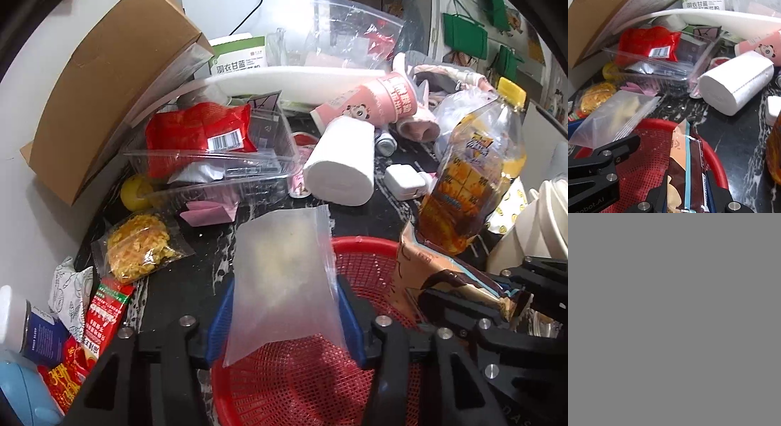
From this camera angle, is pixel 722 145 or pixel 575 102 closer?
pixel 722 145

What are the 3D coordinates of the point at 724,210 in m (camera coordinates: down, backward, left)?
(0.052, -0.066, -0.025)

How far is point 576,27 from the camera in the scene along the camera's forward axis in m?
0.24

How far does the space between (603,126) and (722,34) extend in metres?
0.38

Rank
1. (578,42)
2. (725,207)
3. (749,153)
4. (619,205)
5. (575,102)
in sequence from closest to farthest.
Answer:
(725,207) → (619,205) → (749,153) → (578,42) → (575,102)

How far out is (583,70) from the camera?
43.7cm

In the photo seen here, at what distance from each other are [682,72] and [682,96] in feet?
0.15

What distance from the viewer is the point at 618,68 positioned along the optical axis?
1.097ft

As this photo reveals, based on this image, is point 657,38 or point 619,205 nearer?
point 619,205

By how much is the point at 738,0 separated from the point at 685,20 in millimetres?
169

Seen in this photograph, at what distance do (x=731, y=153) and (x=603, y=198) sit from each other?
0.17 metres

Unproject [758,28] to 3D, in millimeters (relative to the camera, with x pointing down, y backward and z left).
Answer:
(-172, -277, -167)

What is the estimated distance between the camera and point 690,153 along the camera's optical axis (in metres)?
0.10

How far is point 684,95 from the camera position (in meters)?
0.30

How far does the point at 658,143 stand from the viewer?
0.614 feet

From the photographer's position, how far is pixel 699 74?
0.935 ft

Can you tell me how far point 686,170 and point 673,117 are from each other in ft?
0.58

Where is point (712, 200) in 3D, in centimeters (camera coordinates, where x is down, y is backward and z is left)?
(5.0, -7.4, -2.0)

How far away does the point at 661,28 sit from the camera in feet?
1.06

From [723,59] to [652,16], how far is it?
18.9 cm

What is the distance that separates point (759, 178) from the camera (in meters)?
0.17

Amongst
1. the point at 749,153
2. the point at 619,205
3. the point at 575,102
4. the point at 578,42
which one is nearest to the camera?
the point at 619,205

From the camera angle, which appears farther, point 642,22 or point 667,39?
point 642,22
